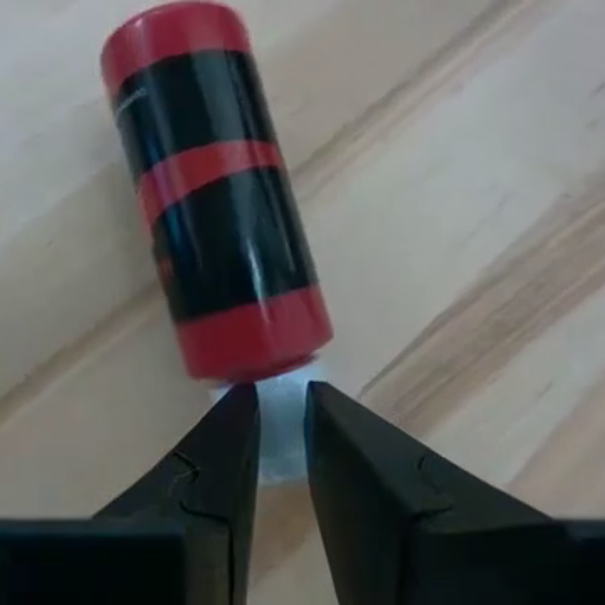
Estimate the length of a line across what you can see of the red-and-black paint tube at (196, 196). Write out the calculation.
True size ≈ 3.2 cm
Edges: (142, 212), (286, 171)
Size in the image = √((286 − 142)² + (212 − 171)²) = 150 px
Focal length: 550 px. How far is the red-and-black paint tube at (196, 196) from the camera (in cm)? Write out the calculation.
Distance = focal length × true size ÷ size in the image = 550 × 3.2 ÷ 150 = 11.7 cm
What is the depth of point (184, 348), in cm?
11.5
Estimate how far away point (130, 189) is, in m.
0.14
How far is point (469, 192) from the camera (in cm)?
15.7
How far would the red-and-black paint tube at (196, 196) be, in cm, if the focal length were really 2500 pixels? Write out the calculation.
Distance = focal length × true size ÷ size in the image = 2500 × 3.2 ÷ 150 = 53.3 cm
